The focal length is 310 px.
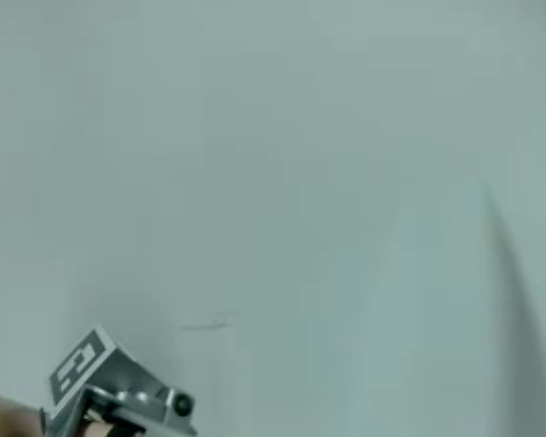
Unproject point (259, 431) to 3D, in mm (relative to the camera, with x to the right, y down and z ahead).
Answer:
(-60, 442, 585)

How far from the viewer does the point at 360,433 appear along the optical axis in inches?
22.58

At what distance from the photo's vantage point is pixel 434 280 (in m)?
0.65

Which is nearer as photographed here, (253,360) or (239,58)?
(253,360)

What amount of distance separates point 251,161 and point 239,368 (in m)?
0.43

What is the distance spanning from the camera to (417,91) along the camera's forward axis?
2.461 feet

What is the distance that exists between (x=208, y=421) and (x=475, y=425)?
675 millimetres

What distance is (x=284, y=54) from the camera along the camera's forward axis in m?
0.76

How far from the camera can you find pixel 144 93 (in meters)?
0.74

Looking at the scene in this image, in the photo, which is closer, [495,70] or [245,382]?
[245,382]

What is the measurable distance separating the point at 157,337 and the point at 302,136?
20.30 inches

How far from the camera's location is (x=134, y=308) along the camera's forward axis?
2.119ft

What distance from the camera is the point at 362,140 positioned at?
71.7 centimetres

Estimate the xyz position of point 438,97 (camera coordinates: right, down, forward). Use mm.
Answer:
(397, -342, 748)

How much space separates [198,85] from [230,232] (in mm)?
343

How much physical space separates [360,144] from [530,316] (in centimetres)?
66.1

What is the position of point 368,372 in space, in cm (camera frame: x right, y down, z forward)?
(19.4, 33.6, 60.5)

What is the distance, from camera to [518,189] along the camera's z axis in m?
0.70

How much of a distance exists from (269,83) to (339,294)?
0.50 metres

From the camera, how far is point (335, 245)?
0.67m

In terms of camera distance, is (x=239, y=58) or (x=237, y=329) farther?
(x=239, y=58)
